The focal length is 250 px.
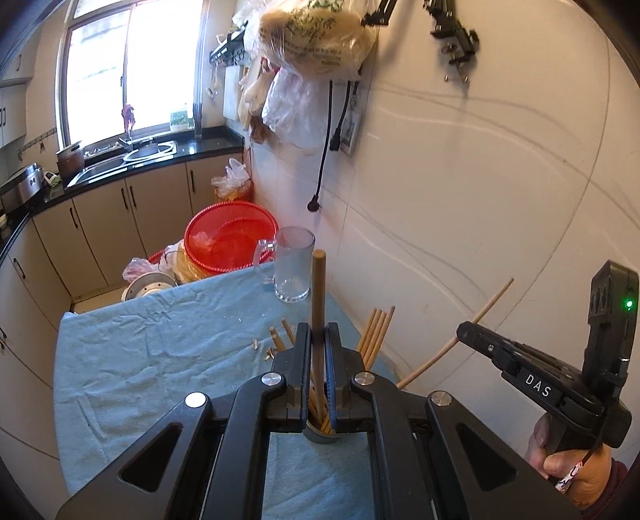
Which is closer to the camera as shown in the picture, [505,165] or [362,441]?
[505,165]

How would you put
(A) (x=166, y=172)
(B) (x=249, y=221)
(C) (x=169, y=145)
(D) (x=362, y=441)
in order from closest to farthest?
1. (D) (x=362, y=441)
2. (B) (x=249, y=221)
3. (A) (x=166, y=172)
4. (C) (x=169, y=145)

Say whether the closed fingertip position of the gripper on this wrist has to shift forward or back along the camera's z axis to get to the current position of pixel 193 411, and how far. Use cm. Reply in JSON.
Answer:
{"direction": "back", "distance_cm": 7.2}

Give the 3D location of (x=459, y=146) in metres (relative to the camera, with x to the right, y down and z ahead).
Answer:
(0.225, -0.193, 0.311)

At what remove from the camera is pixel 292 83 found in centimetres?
48.9

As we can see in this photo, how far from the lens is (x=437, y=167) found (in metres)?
0.363

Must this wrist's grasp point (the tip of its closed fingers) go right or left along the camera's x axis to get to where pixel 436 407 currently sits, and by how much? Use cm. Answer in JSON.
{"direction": "right", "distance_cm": 3.7}

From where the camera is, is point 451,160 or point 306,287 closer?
point 451,160

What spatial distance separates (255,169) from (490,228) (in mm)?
1122

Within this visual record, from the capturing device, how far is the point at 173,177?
1.119 meters

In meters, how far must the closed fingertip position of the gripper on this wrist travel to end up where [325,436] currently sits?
0.225

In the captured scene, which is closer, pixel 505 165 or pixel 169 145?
pixel 505 165

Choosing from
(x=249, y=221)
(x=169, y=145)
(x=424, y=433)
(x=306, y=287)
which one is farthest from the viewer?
(x=169, y=145)

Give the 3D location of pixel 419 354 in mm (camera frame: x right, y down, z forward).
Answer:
(236, 204, 516)

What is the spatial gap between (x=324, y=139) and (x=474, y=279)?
480 mm

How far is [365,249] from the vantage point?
0.596 meters

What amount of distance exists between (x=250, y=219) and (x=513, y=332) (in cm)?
91.3

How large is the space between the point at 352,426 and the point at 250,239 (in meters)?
0.913

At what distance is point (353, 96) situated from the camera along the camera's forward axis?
18.16 inches

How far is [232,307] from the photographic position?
506 millimetres

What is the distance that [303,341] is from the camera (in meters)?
0.104

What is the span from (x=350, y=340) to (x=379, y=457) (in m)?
0.452

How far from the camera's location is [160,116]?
126.2cm

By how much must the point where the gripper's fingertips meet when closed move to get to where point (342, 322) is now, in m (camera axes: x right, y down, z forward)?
(0.053, 0.084, 0.386)

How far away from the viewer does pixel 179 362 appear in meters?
0.384

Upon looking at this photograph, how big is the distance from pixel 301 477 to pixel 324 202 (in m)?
0.663

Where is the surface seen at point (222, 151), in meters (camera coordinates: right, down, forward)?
(-0.533, -0.642, 1.189)
